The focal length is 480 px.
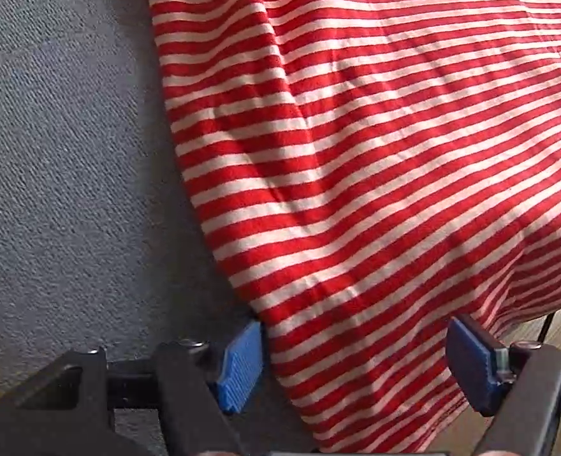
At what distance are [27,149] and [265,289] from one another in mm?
102

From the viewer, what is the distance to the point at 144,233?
0.17 meters

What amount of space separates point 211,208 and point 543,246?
0.15 meters

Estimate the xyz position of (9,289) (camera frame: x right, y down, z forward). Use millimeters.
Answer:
(-97, 22, 148)

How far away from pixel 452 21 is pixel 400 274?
0.16 metres

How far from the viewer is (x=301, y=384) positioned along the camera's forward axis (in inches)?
6.76

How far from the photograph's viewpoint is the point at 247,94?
0.583 ft

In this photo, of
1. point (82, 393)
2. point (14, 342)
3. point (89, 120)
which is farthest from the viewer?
point (89, 120)

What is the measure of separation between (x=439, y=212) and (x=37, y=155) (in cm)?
16.0

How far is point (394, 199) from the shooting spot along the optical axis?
0.19 meters

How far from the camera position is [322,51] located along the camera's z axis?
0.19 meters

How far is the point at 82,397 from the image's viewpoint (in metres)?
0.08

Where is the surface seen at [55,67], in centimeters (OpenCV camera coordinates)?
(-9.1, -6.1, 16.6)

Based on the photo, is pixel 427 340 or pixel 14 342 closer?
pixel 14 342

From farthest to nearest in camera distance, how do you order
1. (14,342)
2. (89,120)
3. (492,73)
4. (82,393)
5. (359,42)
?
(492,73) → (359,42) → (89,120) → (14,342) → (82,393)

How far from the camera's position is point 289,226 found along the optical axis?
0.574 feet

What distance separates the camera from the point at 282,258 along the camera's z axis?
17.0 cm

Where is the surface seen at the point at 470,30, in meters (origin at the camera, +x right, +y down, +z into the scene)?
(0.106, -0.114, 0.242)

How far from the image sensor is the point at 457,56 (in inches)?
9.12

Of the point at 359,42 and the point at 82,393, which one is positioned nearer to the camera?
the point at 82,393

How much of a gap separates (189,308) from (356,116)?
105 millimetres

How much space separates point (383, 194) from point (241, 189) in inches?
2.28
